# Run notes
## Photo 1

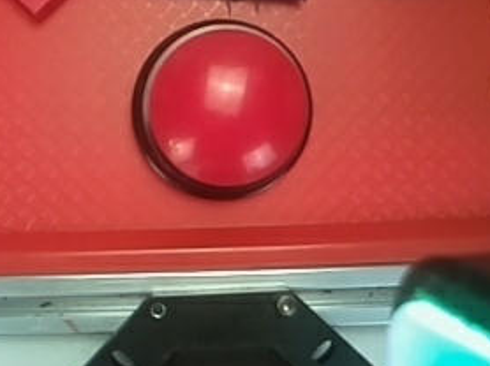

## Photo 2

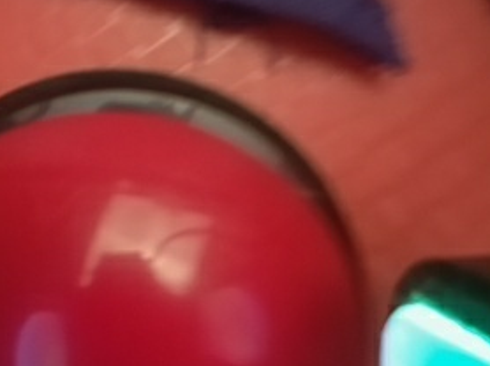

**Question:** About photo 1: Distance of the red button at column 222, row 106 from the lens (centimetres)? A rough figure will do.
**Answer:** Roughly 25 centimetres from the viewpoint.

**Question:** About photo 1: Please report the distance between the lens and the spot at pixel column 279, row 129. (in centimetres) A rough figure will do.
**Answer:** It's about 25 centimetres away.

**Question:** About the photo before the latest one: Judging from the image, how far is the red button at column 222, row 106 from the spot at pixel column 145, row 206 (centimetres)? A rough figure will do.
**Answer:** 7 centimetres or so.

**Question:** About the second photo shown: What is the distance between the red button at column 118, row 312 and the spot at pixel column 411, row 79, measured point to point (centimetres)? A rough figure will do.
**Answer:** 7 centimetres

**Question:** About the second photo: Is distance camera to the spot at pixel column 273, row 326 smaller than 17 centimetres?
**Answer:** yes

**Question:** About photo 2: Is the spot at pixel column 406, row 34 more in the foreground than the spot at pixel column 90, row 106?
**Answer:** no

